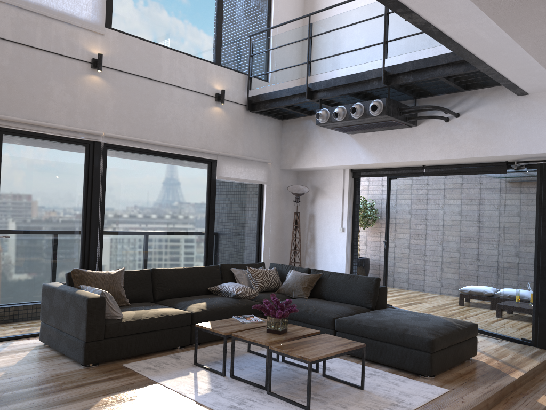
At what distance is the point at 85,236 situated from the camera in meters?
5.13

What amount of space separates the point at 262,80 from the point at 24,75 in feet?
9.87

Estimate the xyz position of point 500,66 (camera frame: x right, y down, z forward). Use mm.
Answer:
(1952, -1247, 4048)

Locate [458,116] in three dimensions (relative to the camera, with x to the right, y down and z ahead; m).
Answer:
(2.09, -1.08, 5.32)

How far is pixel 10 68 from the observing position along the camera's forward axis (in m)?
4.51

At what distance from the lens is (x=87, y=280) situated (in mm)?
4441

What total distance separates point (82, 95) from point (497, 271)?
5129mm

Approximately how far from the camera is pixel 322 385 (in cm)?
368

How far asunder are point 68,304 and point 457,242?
469 cm

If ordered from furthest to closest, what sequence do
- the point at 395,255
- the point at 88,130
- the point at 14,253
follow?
the point at 395,255, the point at 88,130, the point at 14,253

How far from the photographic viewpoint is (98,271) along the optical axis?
15.0 ft

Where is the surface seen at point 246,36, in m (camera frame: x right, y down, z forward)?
(-0.39, -2.51, 6.77)

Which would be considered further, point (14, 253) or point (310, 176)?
point (310, 176)

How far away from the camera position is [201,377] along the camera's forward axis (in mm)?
3742

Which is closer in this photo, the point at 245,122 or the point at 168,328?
the point at 168,328

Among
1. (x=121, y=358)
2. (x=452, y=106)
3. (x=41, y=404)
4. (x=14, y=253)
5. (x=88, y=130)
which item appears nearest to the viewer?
(x=41, y=404)

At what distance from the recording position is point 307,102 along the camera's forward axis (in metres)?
6.26

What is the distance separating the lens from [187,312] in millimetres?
4564

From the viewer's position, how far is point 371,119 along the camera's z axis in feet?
17.8

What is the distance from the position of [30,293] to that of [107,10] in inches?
124

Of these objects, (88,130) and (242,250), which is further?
(242,250)

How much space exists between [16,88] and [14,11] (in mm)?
734

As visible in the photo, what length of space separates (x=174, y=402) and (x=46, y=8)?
3983 millimetres
